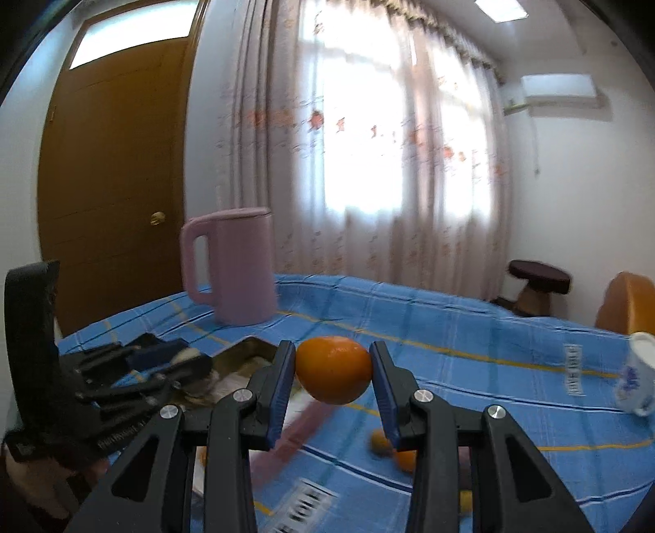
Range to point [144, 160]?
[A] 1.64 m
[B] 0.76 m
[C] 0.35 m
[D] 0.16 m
B
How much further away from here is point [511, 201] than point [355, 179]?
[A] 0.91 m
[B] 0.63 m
B
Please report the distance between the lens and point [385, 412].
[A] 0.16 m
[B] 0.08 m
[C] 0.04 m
B
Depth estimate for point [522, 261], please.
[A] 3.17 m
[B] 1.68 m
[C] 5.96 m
B
